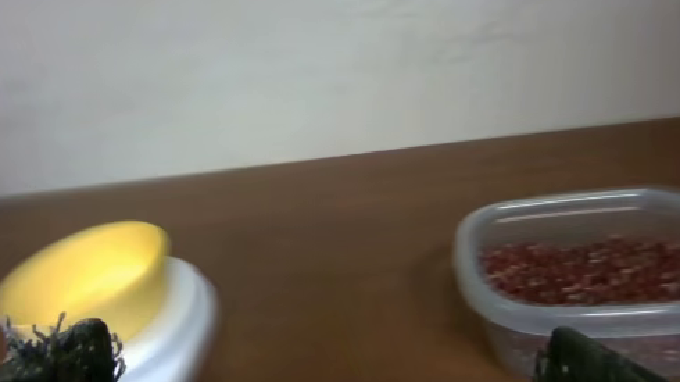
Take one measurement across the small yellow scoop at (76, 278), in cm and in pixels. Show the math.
Actual size ≈ 12.5 cm
Endpoints: (5, 276), (165, 281)
Size in the image = √((165 − 5)² + (281 − 276)²) = 160 px
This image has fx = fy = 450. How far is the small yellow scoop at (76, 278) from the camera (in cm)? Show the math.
Depth = focal length × actual size / size in the image = 450 × 12.5 / 160 = 35.2 cm
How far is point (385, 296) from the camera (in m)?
0.373
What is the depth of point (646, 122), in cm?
56.5
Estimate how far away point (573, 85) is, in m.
0.564
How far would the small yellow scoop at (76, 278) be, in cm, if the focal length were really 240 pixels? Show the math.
Depth = focal length × actual size / size in the image = 240 × 12.5 / 160 = 18.8 cm
